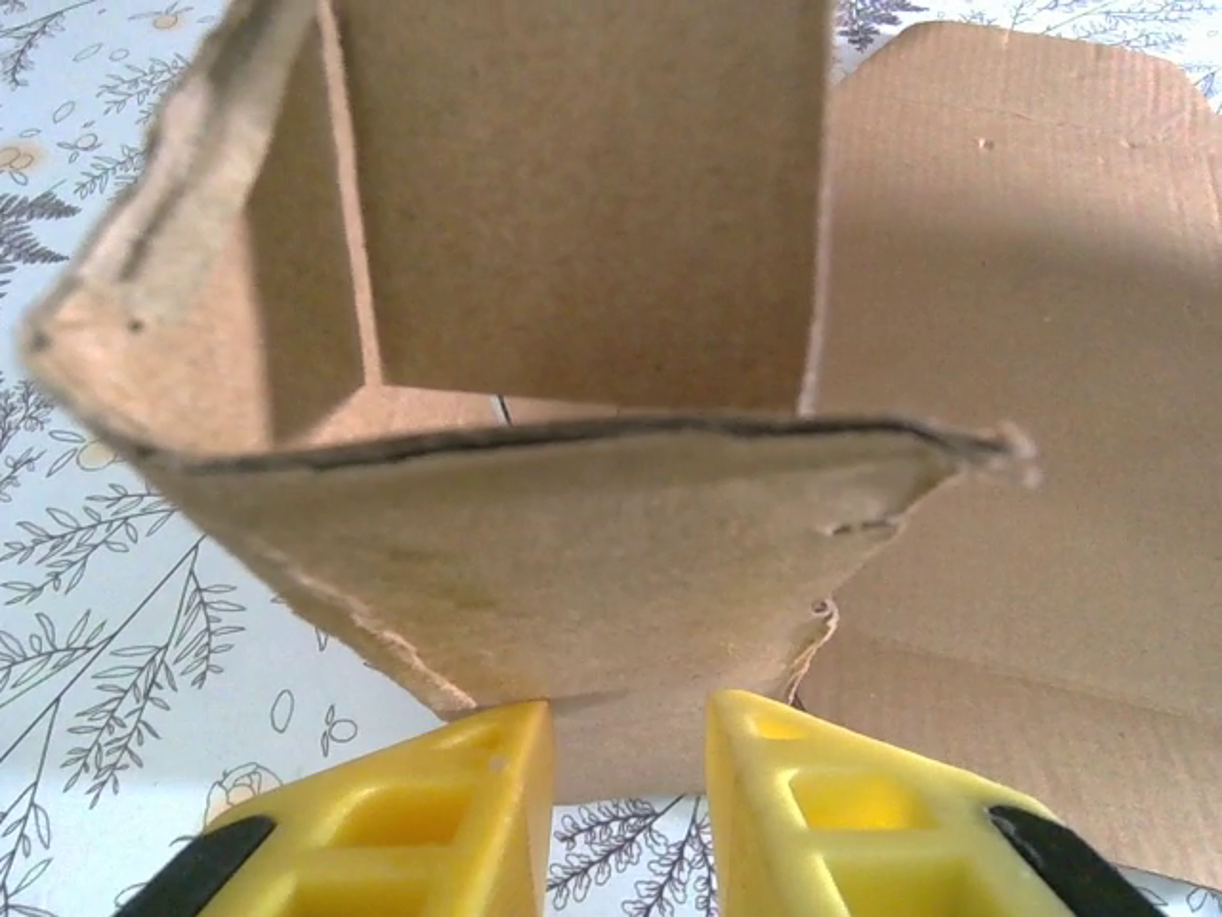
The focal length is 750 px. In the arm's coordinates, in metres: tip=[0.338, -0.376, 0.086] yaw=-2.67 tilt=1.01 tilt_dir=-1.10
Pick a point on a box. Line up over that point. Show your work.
Box: at (596, 572)
Where the gripper would land: (631, 732)
Error right in the picture ≈ -0.003 m
Error up in the picture ≈ 0.005 m
Picture right, in the arm's axes = (cos(yaw), sin(yaw)) = (cos(-2.67), sin(-2.67)) = (-0.891, -0.454)
Picture up, in the arm's axes = (-sin(yaw), cos(yaw)) = (0.454, -0.891)
Move = error right × picture right + error up × picture up = -0.003 × (-0.891, -0.454) + 0.005 × (0.454, -0.891) = (0.005, -0.003) m
New position = tip + move = (0.338, -0.376) + (0.005, -0.003) = (0.343, -0.379) m
Length of the move = √(0.005² + (-0.003)²) = 0.006 m
Lined up before the move (within 0.02 m)? 0.006 < 0.02, so yes
